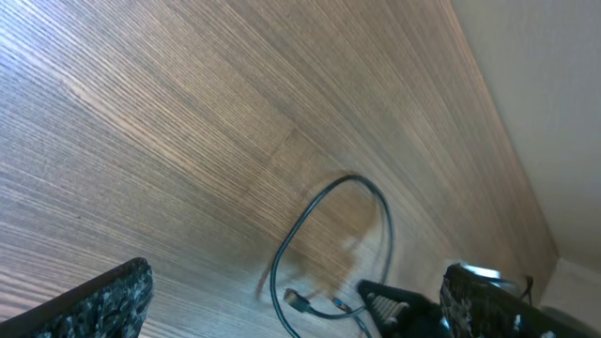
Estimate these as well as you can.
Lining the jaws up with the small plug at (295,299) requires a translation of 6 mm left and 220 mm down.
Along where the gripper points, the separation between its tips and the small plug at (295,299) is 181 mm.
